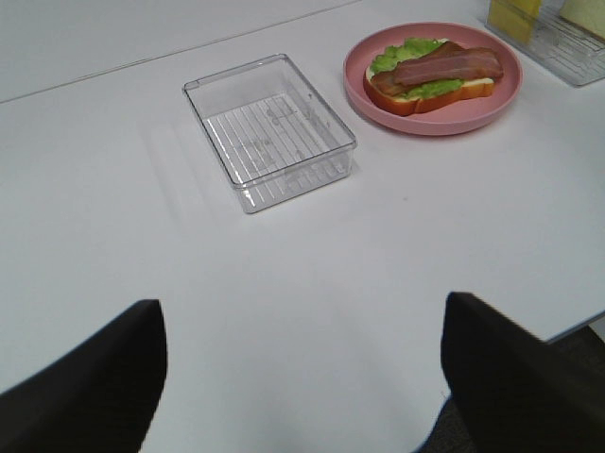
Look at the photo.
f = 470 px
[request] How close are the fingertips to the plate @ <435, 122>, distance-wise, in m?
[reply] About 0.431 metres
